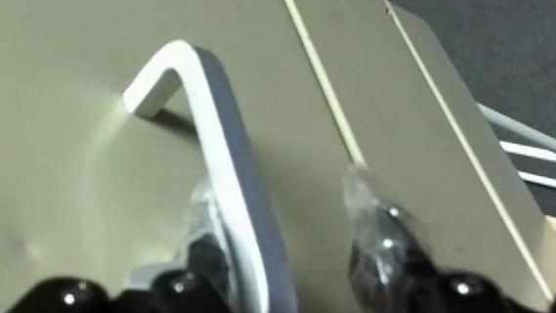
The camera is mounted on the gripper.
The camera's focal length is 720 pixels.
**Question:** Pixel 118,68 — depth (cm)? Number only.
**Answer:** 21.4

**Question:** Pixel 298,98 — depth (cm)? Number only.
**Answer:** 28.0

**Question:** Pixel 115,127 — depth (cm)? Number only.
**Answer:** 19.5

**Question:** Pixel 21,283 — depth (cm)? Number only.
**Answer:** 14.1

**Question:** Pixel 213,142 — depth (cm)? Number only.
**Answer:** 16.6

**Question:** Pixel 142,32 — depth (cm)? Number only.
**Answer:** 23.6

